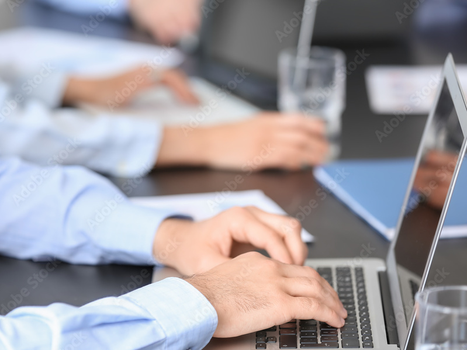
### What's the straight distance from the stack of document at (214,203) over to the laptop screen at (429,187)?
0.232 m

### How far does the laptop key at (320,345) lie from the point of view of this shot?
0.656 m

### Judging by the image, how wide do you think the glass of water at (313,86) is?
0.084 m

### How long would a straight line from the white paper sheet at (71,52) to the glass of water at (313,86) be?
0.355 m

